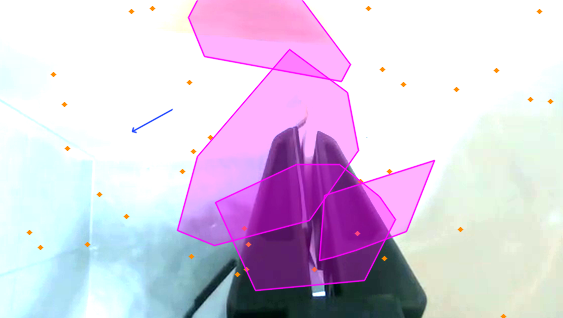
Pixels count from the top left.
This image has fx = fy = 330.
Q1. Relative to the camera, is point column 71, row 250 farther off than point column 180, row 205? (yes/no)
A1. no

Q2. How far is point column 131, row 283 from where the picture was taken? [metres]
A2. 0.878

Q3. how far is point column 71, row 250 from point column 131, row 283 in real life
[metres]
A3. 0.203

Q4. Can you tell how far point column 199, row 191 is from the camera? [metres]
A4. 0.955

